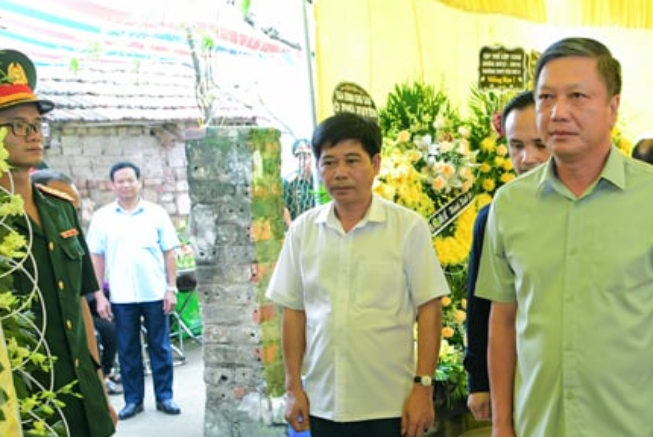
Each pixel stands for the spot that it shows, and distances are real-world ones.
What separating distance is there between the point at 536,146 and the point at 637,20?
7.75 metres

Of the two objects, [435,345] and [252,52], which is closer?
[435,345]

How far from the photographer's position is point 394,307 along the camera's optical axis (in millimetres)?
3080

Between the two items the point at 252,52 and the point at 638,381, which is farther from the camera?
the point at 252,52

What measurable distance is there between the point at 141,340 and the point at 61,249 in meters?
4.39

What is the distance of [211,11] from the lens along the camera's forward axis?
5899 millimetres

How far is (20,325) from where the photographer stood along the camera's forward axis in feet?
8.25

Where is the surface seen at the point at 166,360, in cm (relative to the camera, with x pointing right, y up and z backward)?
(-107, -97, -735)

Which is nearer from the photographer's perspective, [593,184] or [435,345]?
[593,184]

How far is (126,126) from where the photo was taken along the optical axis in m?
10.6

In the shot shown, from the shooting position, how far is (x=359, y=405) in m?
3.03

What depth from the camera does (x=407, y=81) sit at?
23.7 ft

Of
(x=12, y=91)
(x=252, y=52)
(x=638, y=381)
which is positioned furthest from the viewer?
(x=252, y=52)

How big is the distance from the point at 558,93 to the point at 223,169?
359 cm

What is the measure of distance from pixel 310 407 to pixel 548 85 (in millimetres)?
1336

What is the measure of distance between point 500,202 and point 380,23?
4.68 meters

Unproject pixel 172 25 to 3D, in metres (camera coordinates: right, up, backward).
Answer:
(-0.79, 1.01, -5.94)

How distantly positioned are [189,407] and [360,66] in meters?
2.64

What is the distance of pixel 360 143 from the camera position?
120 inches

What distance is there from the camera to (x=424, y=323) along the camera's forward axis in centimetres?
309

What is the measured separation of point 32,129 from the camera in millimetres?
3003

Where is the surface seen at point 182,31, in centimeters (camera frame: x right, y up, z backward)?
(-73, 97, -589)

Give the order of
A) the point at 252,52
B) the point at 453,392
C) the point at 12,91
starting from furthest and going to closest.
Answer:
the point at 252,52, the point at 453,392, the point at 12,91
